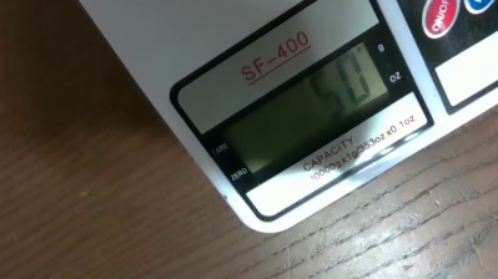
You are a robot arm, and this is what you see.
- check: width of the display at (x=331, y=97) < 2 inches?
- yes
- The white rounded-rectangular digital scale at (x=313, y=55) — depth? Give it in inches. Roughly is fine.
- 5 inches
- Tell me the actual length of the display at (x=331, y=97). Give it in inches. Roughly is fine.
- 2 inches
